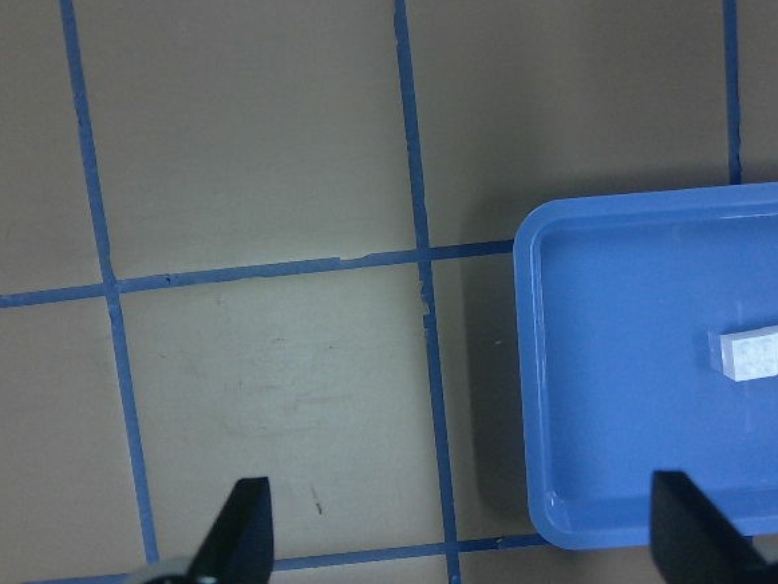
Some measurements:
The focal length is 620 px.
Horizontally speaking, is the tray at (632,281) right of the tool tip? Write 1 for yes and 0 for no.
1
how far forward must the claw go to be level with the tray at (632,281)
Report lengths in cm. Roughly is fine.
32
